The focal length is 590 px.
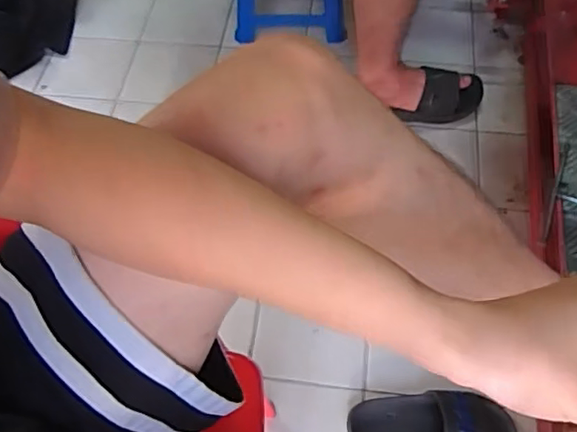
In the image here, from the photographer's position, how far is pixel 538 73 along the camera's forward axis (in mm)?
1322

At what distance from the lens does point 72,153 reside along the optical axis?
0.306 meters

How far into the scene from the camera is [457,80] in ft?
4.180

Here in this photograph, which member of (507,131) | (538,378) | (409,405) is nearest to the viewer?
(538,378)

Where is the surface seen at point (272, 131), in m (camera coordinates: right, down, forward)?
(-0.009, -0.049, 0.348)

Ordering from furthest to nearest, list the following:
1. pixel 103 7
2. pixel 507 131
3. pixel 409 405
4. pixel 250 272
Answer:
pixel 103 7
pixel 507 131
pixel 409 405
pixel 250 272

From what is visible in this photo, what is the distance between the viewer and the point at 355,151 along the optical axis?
391mm

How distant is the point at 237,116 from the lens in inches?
13.98

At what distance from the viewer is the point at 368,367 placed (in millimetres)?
971

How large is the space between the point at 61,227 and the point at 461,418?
0.732 meters

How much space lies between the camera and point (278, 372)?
3.168ft

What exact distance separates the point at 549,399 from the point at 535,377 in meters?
0.014

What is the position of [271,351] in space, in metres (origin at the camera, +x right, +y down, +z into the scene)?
(-0.028, 0.228, 0.974)

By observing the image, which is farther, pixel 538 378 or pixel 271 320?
pixel 271 320

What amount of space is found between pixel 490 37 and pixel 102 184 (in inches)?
51.97

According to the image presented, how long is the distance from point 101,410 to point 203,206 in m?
0.202

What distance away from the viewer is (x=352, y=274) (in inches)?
11.53

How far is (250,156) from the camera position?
0.357 meters

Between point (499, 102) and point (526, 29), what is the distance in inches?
8.77

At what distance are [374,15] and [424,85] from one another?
0.223m

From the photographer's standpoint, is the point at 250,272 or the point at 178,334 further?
the point at 178,334

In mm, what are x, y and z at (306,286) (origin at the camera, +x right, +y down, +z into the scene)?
(9, 37, 299)

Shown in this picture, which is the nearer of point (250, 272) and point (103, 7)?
point (250, 272)
